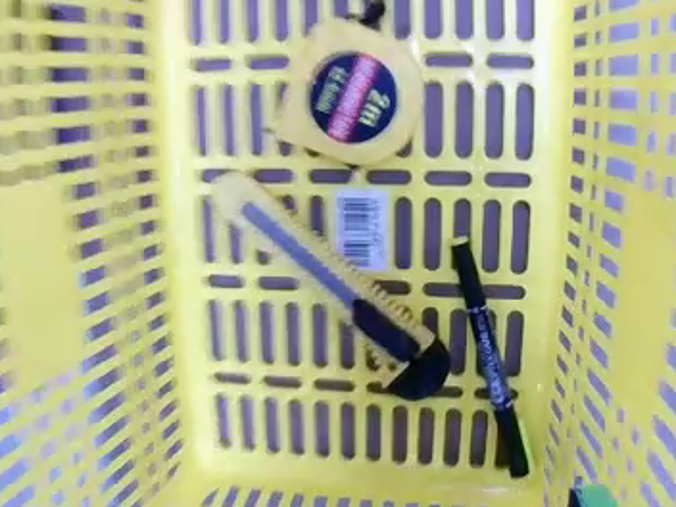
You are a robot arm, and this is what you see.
Taking depth into account, the basket at pixel (4,223) and the tape measure at pixel (352,98) are 15.0 centimetres apart.
Looking through the camera, the tape measure at pixel (352,98) is about 29.3 centimetres away.
The distance between the lens and the black marker at pixel (486,360) is 32.4 centimetres.
Of the basket at pixel (4,223) and the yellow utility knife at pixel (319,271), the camera is closer to the basket.
